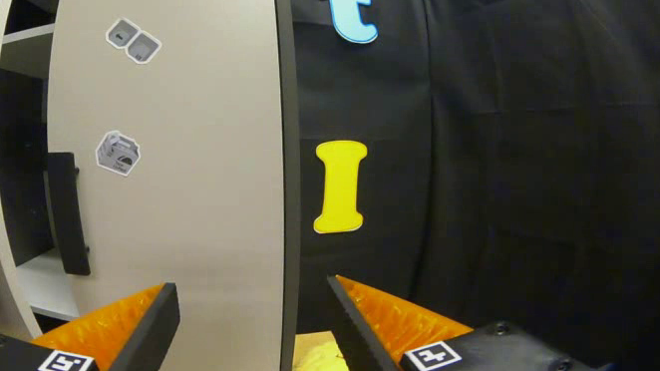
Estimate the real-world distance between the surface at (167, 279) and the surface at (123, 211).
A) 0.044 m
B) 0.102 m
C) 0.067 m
B
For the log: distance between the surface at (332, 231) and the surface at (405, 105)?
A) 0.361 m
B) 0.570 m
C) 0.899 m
B
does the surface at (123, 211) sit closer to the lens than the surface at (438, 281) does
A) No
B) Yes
B
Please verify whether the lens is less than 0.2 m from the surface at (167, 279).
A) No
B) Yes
A
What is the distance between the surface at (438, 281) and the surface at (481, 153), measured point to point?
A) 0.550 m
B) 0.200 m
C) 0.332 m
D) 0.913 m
A
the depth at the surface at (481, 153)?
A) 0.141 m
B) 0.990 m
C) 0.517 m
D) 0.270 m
B
